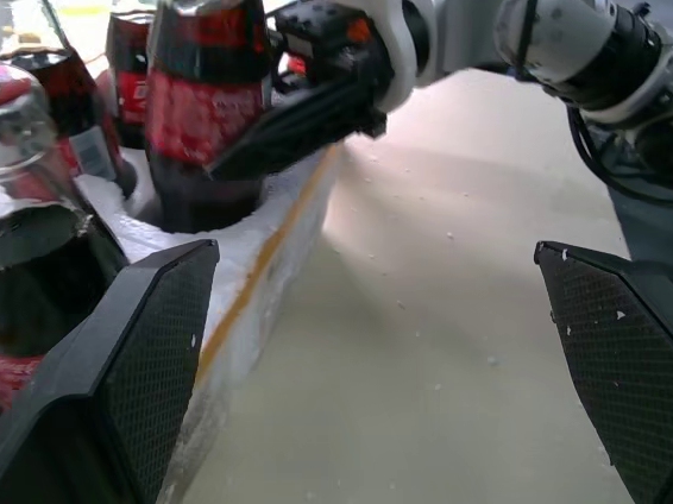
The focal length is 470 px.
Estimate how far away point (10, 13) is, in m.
0.189
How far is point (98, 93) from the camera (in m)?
0.227
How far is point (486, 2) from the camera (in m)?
0.237
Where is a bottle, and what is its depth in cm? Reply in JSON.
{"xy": [209, 90], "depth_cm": 17.5}
